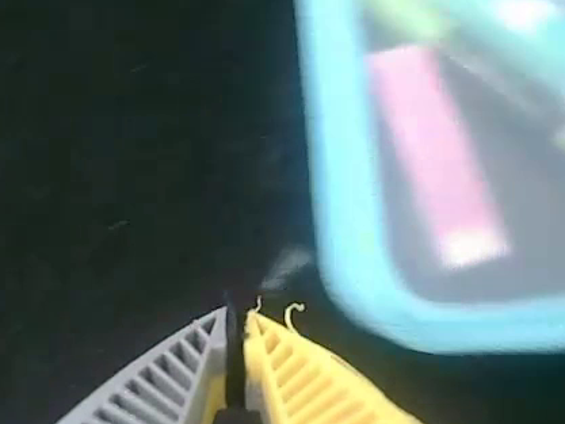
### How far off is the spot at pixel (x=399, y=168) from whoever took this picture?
175 mm

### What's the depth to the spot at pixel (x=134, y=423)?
95 mm

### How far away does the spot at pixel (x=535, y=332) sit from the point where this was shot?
154 mm

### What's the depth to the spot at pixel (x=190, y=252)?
172 mm

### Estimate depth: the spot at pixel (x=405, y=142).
177 mm

